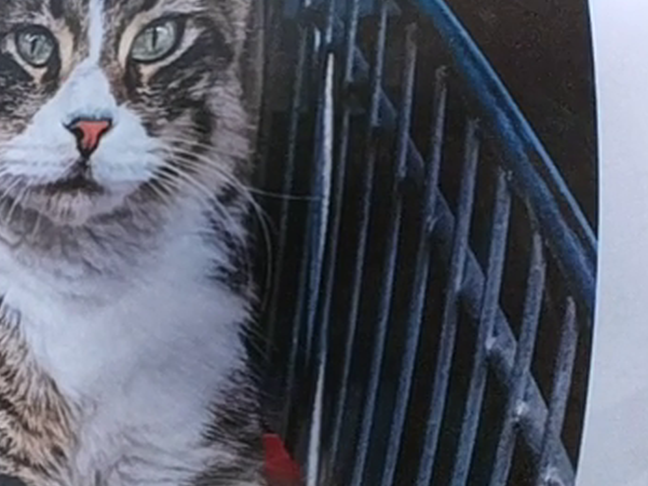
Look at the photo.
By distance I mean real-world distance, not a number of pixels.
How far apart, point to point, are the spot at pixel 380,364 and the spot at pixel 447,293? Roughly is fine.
2 cm

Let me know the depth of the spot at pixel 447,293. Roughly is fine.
11 cm

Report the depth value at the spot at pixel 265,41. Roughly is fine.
12 cm

